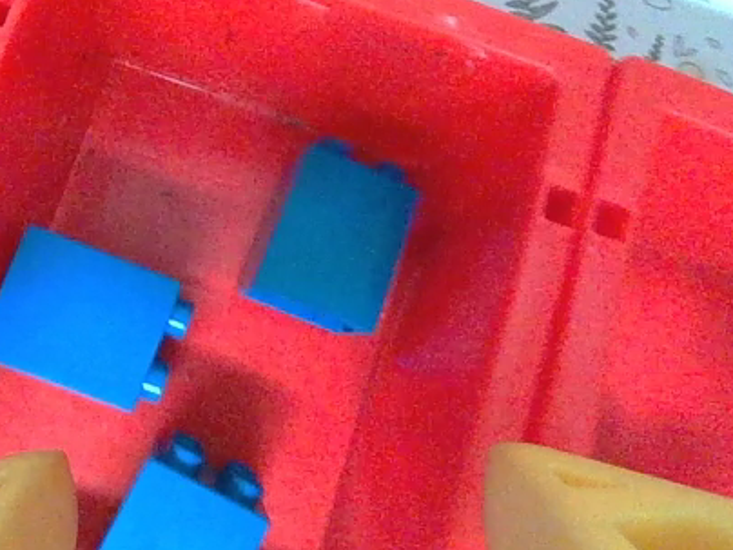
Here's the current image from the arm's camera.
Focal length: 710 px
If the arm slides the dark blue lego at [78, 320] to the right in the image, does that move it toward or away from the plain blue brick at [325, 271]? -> toward
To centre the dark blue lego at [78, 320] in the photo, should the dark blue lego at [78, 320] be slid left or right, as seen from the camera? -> right
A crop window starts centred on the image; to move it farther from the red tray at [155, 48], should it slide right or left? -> right
